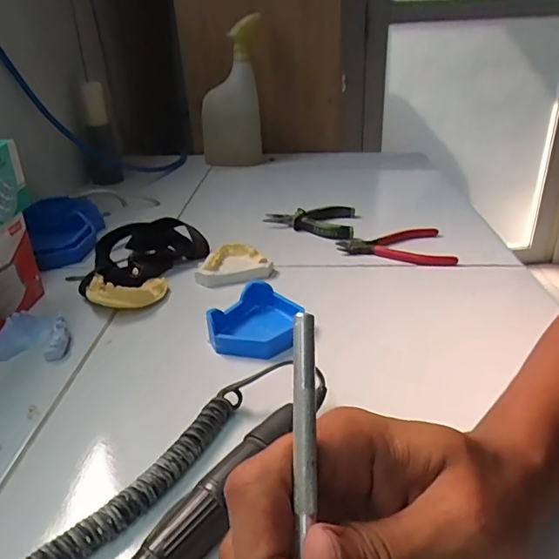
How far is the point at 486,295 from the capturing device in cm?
50.6

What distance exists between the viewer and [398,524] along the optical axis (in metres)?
0.17

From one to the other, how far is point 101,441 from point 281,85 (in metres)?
0.73

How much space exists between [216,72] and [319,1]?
18.9 cm

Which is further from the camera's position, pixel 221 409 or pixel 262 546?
pixel 221 409

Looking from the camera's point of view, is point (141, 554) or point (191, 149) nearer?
point (141, 554)

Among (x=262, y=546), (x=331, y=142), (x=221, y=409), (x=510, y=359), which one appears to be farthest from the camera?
(x=331, y=142)

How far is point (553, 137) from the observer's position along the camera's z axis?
6.626ft

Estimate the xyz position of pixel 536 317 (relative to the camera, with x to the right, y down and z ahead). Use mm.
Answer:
(260, 38, 505)

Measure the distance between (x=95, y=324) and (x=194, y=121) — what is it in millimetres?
551

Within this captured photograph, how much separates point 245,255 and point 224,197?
437 millimetres

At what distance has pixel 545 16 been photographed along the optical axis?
1475 mm

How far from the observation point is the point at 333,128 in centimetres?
101.0

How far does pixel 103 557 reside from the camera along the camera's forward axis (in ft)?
0.82

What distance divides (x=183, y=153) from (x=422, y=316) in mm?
589

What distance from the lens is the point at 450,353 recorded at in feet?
1.78

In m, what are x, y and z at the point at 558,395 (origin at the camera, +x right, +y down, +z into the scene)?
(0.137, 0.057, 0.246)

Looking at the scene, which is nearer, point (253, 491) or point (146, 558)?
point (253, 491)

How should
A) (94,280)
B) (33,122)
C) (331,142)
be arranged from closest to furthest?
(94,280) → (33,122) → (331,142)

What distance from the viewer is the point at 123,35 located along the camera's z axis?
806mm

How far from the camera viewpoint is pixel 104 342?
1.363 feet

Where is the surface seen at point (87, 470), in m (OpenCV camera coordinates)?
(-0.140, 0.139, 0.364)

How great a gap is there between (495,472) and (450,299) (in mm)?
343
